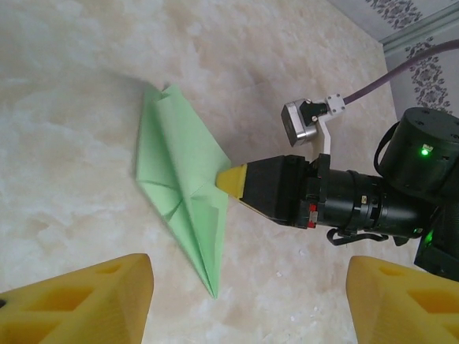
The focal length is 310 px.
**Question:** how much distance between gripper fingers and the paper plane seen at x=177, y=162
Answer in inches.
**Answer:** 8.7

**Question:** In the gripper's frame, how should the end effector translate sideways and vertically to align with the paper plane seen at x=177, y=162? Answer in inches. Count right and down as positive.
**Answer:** [-2.7, 2.6]

